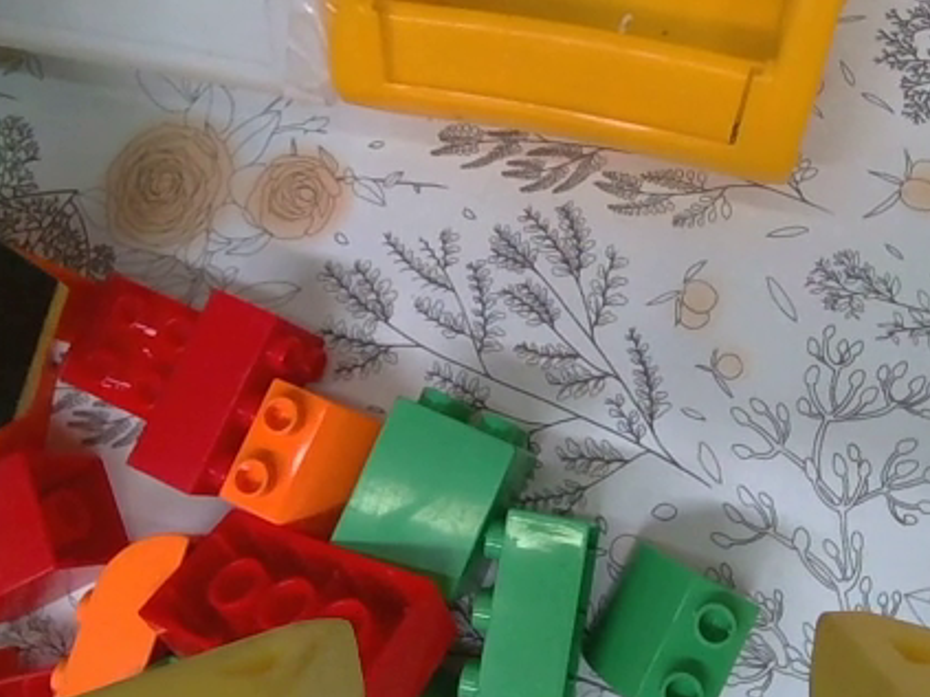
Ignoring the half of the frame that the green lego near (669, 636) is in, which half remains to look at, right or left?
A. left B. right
A
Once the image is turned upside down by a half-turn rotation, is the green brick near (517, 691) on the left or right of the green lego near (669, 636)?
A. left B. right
B
